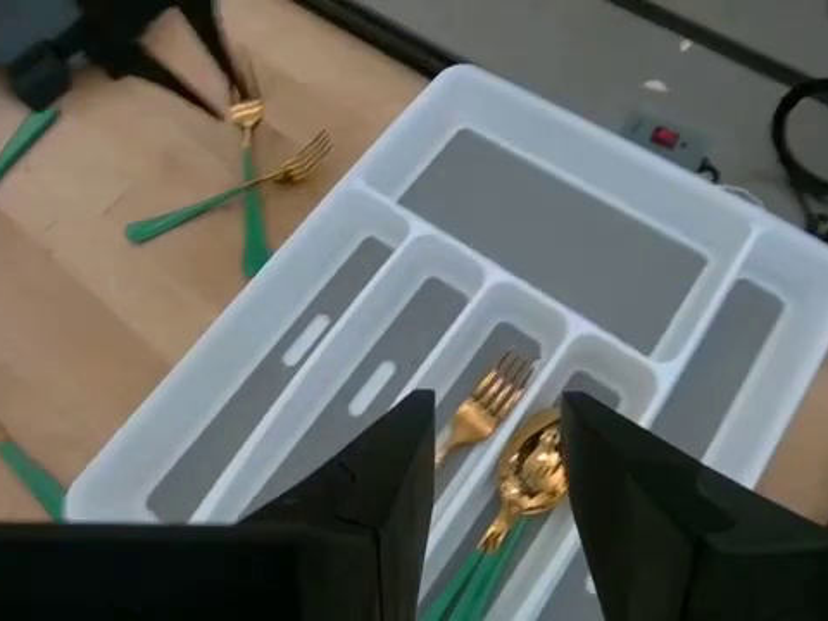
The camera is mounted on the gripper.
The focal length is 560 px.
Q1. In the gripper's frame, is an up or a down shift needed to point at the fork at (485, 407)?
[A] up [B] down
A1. B

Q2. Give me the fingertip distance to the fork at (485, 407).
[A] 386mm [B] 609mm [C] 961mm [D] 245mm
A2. D

